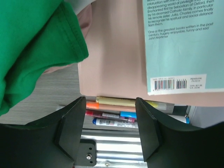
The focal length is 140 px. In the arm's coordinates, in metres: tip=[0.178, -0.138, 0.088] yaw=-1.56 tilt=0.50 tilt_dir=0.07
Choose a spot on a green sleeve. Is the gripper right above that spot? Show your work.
Green sleeve: at (31, 45)
Where the gripper would land: (112, 78)
Offset right in the image ≈ -0.053 m
Offset up in the image ≈ 0.062 m
Image right, in the arm's axes = (cos(yaw), sin(yaw)) = (cos(-1.56), sin(-1.56)) = (0.011, -1.000)
Image up, in the arm's axes = (-sin(yaw), cos(yaw)) = (1.000, 0.011)
Move = offset right × image right + offset up × image up = -0.053 × (0.011, -1.000) + 0.062 × (1.000, 0.011) = (0.061, 0.054) m
Goal = tip + move = (0.178, -0.138) + (0.061, 0.054) = (0.239, -0.084) m
Length of the move = √(0.061² + 0.054²) = 0.081 m
Lined up (within 0.02 m)? 0.081 ≥ 0.02, so no
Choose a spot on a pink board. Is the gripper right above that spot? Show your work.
Pink board: at (112, 52)
Where the gripper would land: (112, 78)
Offset right in the image ≈ -0.001 m
Offset up in the image ≈ 0.040 m
Image right, in the arm's axes = (cos(yaw), sin(yaw)) = (cos(-1.56), sin(-1.56)) = (0.011, -1.000)
Image up, in the arm's axes = (-sin(yaw), cos(yaw)) = (1.000, 0.011)
Move = offset right × image right + offset up × image up = -0.001 × (0.011, -1.000) + 0.040 × (1.000, 0.011) = (0.040, 0.001) m
Goal = tip + move = (0.178, -0.138) + (0.040, 0.001) = (0.218, -0.137) m
Length of the move = √(0.040² + 0.001²) = 0.040 m
Lined up (within 0.02 m)? 0.040 ≥ 0.02, so no
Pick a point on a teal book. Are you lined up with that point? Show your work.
Teal book: at (178, 42)
Where the gripper would land: (112, 78)
Offset right in the image ≈ 0.080 m
Offset up in the image ≈ 0.059 m
Image right, in the arm's axes = (cos(yaw), sin(yaw)) = (cos(-1.56), sin(-1.56)) = (0.011, -1.000)
Image up, in the arm's axes = (-sin(yaw), cos(yaw)) = (1.000, 0.011)
Move = offset right × image right + offset up × image up = 0.080 × (0.011, -1.000) + 0.059 × (1.000, 0.011) = (0.060, -0.079) m
Goal = tip + move = (0.178, -0.138) + (0.060, -0.079) = (0.238, -0.217) m
Length of the move = √(0.060² + (-0.079)²) = 0.099 m
Lined up (within 0.02 m)? 0.099 ≥ 0.02, so no
